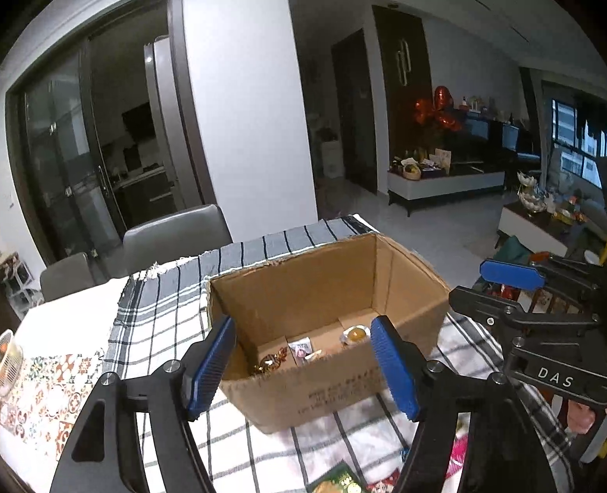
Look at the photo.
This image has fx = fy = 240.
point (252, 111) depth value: 44.7 in.
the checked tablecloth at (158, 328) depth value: 15.9 in.
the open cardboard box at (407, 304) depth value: 11.3 in.
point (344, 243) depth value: 12.1 in.
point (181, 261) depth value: 24.1 in.
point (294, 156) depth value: 52.4 in.
